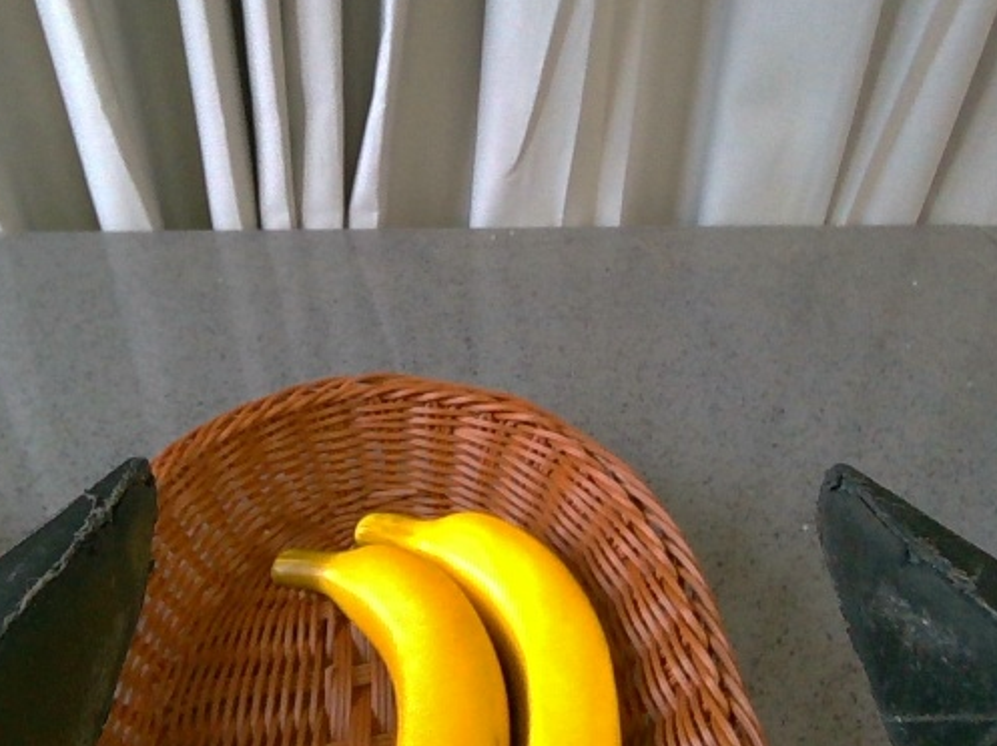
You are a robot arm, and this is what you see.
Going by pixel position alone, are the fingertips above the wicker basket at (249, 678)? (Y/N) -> Y
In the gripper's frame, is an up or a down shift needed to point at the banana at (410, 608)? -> Down
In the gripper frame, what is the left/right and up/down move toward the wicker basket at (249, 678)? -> 75 mm to the left / 208 mm down
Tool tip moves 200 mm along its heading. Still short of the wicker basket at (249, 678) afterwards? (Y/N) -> N
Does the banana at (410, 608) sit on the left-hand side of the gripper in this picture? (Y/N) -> Y
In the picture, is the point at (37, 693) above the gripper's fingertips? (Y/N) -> N
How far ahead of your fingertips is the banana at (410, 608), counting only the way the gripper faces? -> About 118 mm
